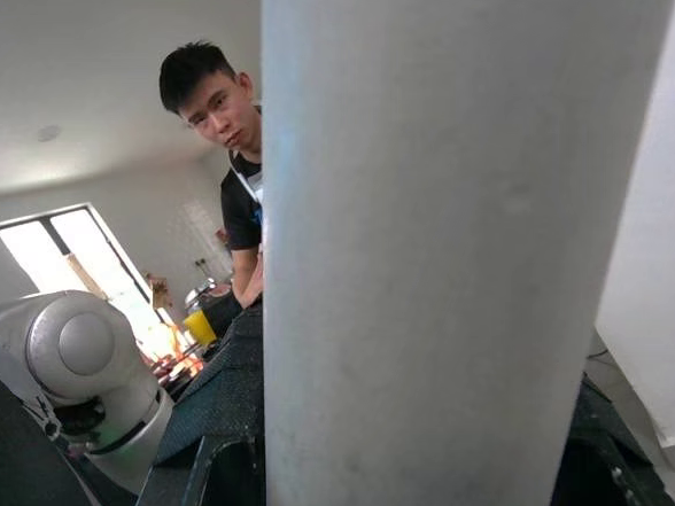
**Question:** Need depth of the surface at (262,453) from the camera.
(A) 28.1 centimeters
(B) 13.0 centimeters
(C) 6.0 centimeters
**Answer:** (C)

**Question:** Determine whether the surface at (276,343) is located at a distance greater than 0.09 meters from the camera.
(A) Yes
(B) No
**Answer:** (B)

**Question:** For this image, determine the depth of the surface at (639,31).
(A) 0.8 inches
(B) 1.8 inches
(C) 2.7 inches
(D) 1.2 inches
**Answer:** (B)

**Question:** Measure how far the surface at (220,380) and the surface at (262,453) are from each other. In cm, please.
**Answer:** 1.3 centimeters.

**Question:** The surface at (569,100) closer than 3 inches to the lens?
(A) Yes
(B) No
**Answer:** (A)

